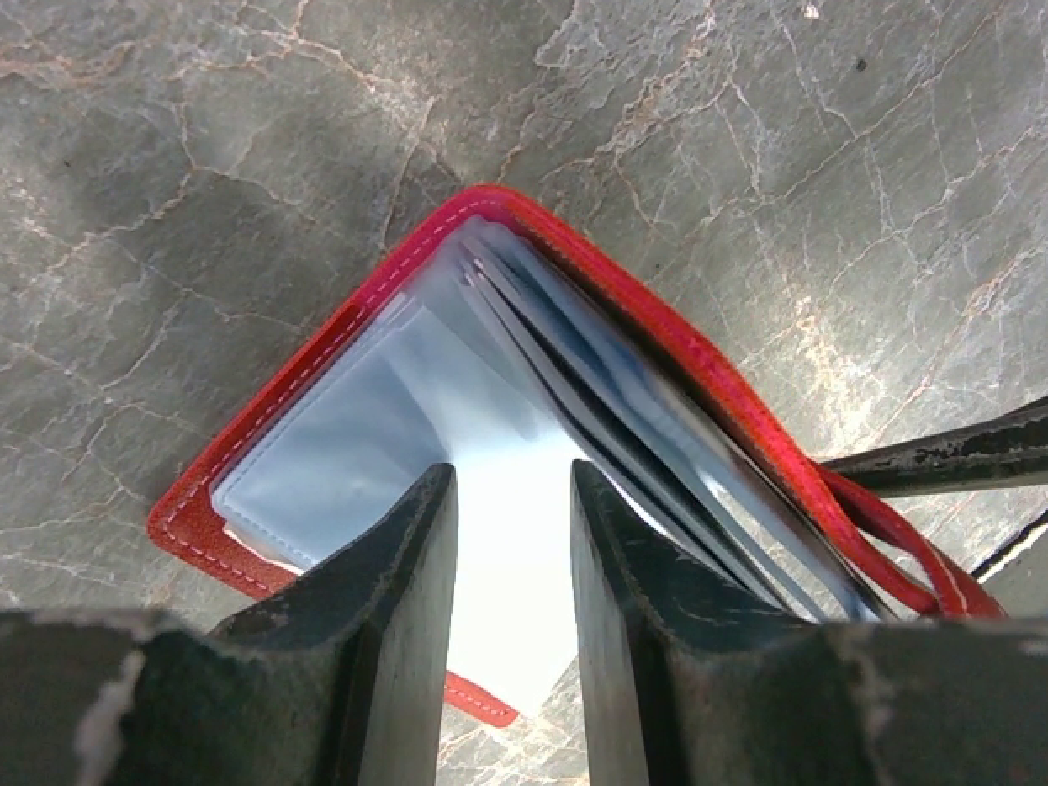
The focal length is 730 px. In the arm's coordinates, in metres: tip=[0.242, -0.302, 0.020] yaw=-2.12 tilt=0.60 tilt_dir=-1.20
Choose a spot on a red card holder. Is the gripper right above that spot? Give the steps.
Red card holder: pixel (841, 507)
Going straight down, the gripper lands at: (502, 464)
Error right in the picture ≈ 0.042 m
Error up in the picture ≈ 0.008 m (measured in the arm's xy plane; from this camera angle, the point appears below the landing spot)
Picture right, in the arm's axes = (cos(yaw), sin(yaw)) = (cos(-2.12), sin(-2.12)) = (-0.522, -0.853)
Picture up, in the arm's axes = (-sin(yaw), cos(yaw)) = (0.853, -0.522)
Move = error right × picture right + error up × picture up = 0.042 × (-0.522, -0.853) + 0.008 × (0.853, -0.522) = (-0.015, -0.040) m
Goal = tip + move = (0.242, -0.302) + (-0.015, -0.040) = (0.227, -0.342) m
Distance to move = √((-0.015)² + (-0.040)²) = 0.043 m
Lined up (within 0.02 m)? 0.043 ≥ 0.02, so no
